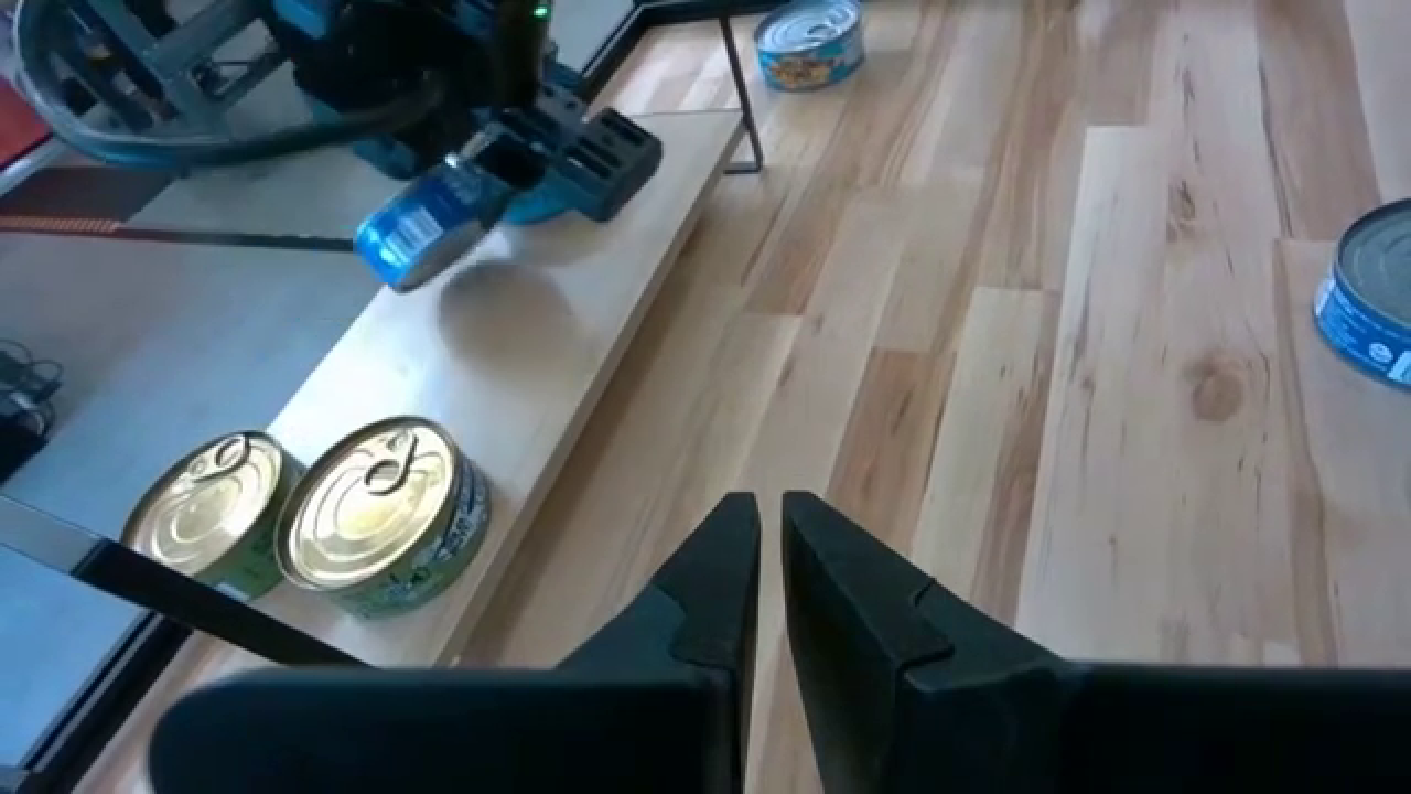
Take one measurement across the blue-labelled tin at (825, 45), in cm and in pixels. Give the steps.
True span ≈ 8.1 cm
Endpoints: (757, 45), (863, 45)
Span in the image = 863 − 757 = 106 px
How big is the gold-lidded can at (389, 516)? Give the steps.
True span ≈ 8.1 cm
Endpoints: (304, 588), (462, 455)
Span in the image = √((462 − 304)² + (588 − 455)²) = 207 px
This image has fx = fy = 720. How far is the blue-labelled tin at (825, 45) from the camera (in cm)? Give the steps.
Depth = focal length × true span ÷ span in the image = 720 × 8.1 ÷ 106 = 55.0 cm
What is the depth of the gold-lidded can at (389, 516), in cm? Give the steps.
Depth = focal length × true span ÷ span in the image = 720 × 8.1 ÷ 207 = 28.2 cm
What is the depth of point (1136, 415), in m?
0.311
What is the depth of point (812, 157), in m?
0.500
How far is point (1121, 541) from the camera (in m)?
0.280
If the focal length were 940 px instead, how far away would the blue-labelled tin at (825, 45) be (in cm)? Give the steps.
Depth = focal length × true span ÷ span in the image = 940 × 8.1 ÷ 106 = 71.8 cm
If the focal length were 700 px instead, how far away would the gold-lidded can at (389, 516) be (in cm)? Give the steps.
Depth = focal length × true span ÷ span in the image = 700 × 8.1 ÷ 207 = 27.4 cm
